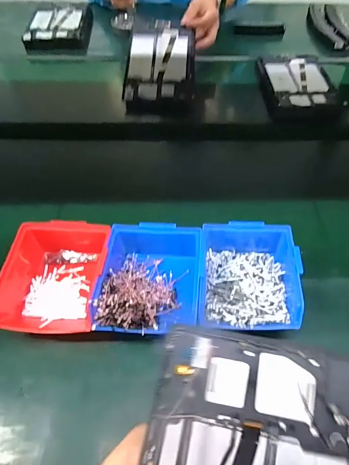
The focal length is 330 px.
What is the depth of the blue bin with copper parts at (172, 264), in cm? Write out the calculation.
Edge pixels: (145, 222), (145, 334)
True span: about 14.8 cm
Span in the image = 334 - 222 = 112 px
Distance = focal length * true span / span in the image = 330 * 14.8 / 112 = 43.6 cm
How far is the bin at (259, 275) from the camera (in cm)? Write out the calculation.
Edge pixels: (250, 221), (250, 330)
True span: about 14.5 cm
Span in the image = 330 - 221 = 109 px
Distance = focal length * true span / span in the image = 330 * 14.5 / 109 = 43.9 cm
